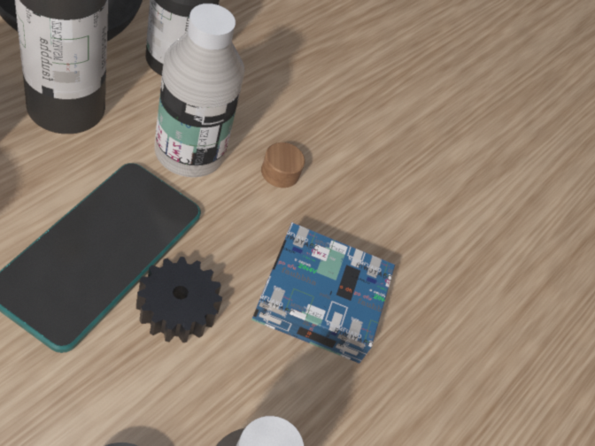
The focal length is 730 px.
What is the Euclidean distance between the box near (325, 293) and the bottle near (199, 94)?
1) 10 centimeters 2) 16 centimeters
2
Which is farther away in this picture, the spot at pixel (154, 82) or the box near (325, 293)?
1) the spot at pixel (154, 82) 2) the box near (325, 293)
1
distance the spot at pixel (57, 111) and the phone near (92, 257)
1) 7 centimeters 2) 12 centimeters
2
